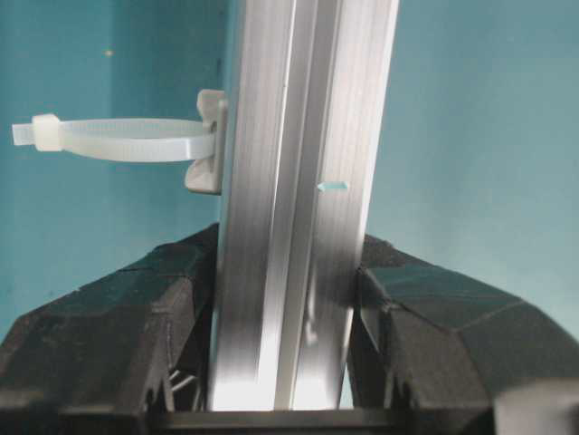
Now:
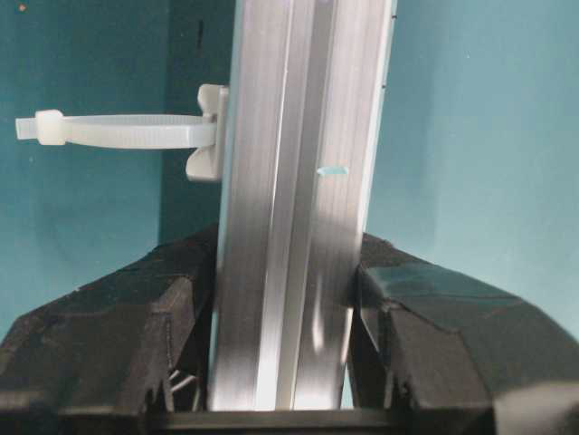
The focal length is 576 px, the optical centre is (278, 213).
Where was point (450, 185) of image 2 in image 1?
[378, 149]
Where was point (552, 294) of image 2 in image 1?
[445, 218]
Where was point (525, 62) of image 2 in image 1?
[422, 74]
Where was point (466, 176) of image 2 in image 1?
[388, 143]
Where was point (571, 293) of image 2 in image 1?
[458, 217]
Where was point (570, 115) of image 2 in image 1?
[451, 106]
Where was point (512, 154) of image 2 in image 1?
[416, 130]
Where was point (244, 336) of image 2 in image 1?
moved
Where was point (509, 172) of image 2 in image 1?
[415, 141]
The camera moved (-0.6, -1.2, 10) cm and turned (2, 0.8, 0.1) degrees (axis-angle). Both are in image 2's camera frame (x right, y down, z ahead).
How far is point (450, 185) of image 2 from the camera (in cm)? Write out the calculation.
In image 1: (378, 149)
Lens distortion: small
Without the rotation = (378, 149) rotated by (-2, -0.8, -0.1) degrees = (369, 169)
Shift in x = 369 - 450 = -81 px
Pixels from centre = 369 - 278 = 91 px
Depth = (focal length * move right - pixels from centre * move ahead) / shift = (576 * (-0.6) - 91 * 10) / (-81) = (-345.6 - 910) / (-81) = -1255.6 / (-81) = 15.5 cm
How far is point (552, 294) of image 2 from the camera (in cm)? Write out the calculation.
In image 1: (445, 218)
Lens distortion: small
Without the rotation = (445, 218) rotated by (-2, -0.8, -0.1) degrees = (436, 238)
Shift in x = 436 - 552 = -116 px
Pixels from centre = 436 - 278 = 158 px
Depth = (focal length * move right - pixels from centre * move ahead) / shift = (576 * (-0.6) - 158 * 10) / (-116) = (-345.6 - 1580) / (-116) = -1925.6 / (-116) = 16.6 cm
